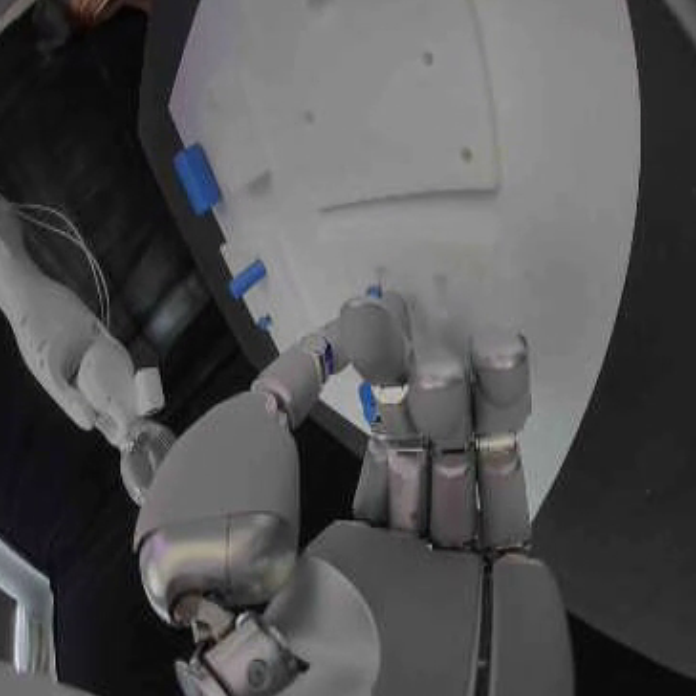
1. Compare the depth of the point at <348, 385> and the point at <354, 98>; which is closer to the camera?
The point at <354, 98>.
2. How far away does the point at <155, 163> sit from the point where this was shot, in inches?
16.3 in.
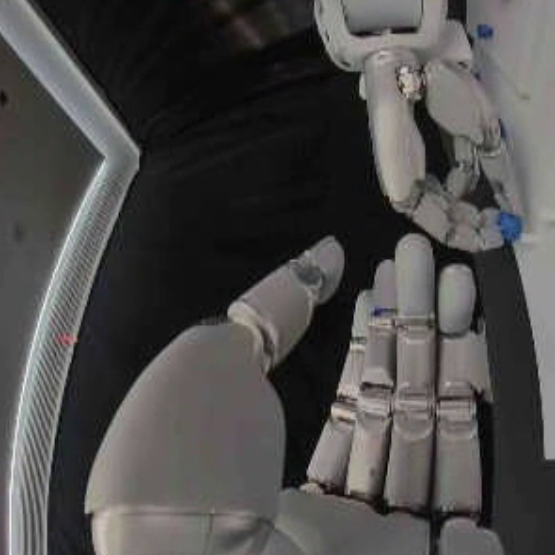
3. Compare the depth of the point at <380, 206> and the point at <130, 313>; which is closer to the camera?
The point at <380, 206>.
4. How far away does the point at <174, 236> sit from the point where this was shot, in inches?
44.5 in.
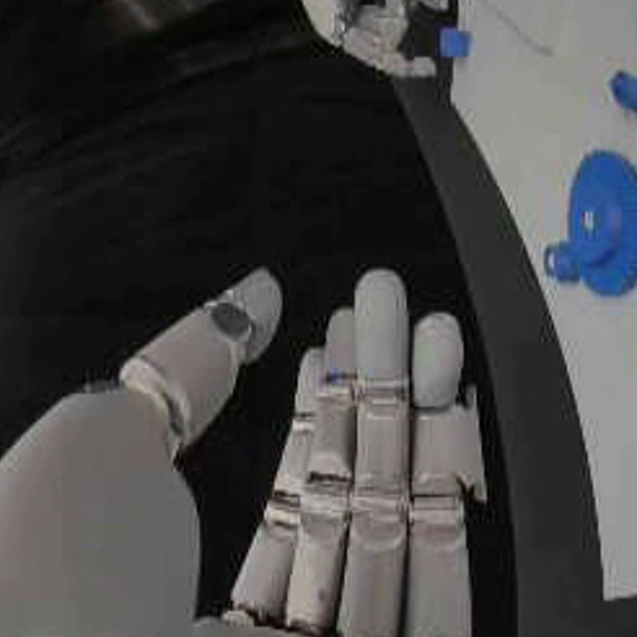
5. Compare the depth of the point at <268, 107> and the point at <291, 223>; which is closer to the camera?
The point at <291, 223>.
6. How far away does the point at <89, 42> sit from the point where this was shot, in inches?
43.6 in.
